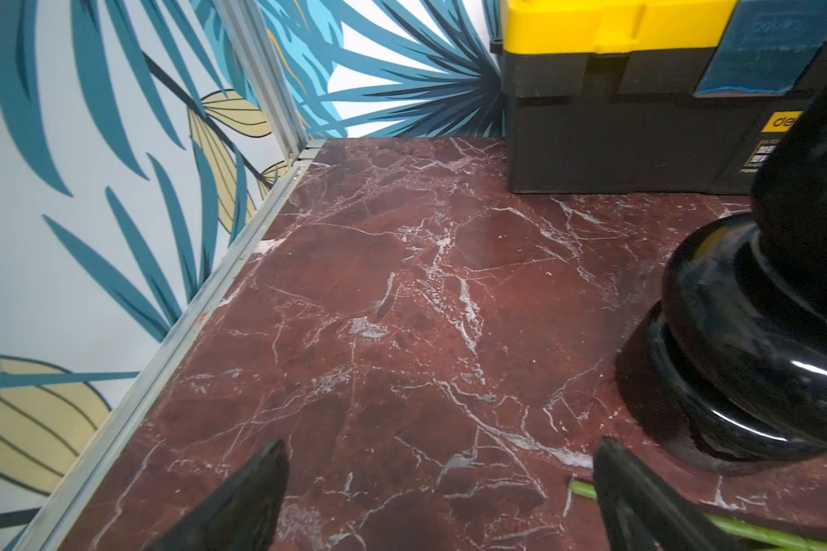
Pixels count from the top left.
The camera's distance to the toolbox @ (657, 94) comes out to 244 mm.
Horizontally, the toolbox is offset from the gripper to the right.
